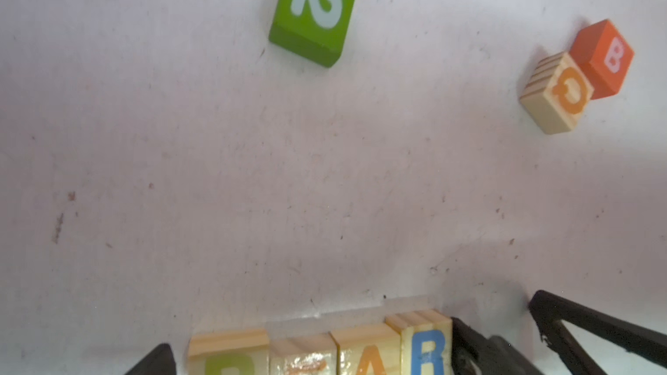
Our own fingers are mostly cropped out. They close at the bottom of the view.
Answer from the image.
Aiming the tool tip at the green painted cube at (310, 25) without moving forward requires 0.1 in left and 3.6 in up.
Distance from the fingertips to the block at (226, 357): 1.5 in.
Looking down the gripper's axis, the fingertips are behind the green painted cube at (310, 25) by 2.7 in.
